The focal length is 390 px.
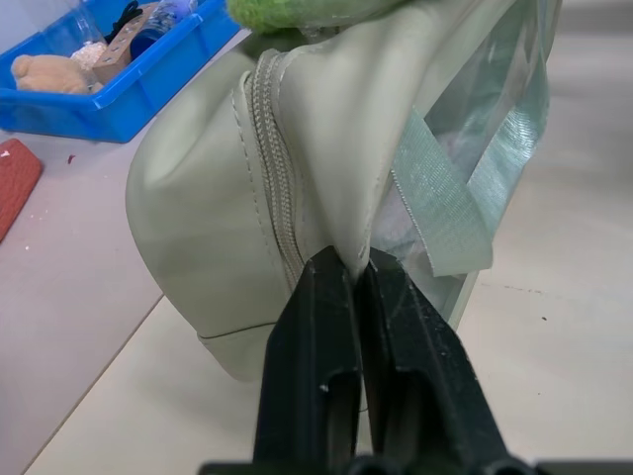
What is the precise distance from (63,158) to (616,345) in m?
0.496

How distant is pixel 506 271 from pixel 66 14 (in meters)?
0.565

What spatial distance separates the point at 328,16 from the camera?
0.104m

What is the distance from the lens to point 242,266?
0.391 ft

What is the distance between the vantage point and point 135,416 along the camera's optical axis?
0.216 metres

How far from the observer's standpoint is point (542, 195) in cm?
25.4

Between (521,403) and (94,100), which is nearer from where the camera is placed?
(521,403)

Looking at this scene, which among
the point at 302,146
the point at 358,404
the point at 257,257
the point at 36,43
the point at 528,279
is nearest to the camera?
the point at 358,404

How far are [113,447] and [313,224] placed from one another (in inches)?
7.41

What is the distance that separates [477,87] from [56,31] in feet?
1.736

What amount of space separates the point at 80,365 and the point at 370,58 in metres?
0.250

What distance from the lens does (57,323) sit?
270 millimetres

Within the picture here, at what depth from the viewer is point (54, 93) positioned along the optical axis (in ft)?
1.236

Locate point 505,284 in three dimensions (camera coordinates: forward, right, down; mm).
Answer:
(220, 109, 25)

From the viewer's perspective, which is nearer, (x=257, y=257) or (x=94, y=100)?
(x=257, y=257)

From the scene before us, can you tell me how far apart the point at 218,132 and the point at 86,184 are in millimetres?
338

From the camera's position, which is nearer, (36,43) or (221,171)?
(221,171)

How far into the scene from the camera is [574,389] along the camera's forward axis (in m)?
0.179

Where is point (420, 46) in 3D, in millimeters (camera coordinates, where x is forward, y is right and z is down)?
(99, 27, -50)

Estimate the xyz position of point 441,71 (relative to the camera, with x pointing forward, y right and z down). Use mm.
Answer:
(120, 40, -53)

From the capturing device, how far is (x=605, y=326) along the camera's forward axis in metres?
0.195

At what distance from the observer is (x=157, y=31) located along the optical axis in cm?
46.9

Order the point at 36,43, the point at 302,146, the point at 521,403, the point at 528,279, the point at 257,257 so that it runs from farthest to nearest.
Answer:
the point at 36,43 > the point at 528,279 > the point at 521,403 > the point at 257,257 > the point at 302,146
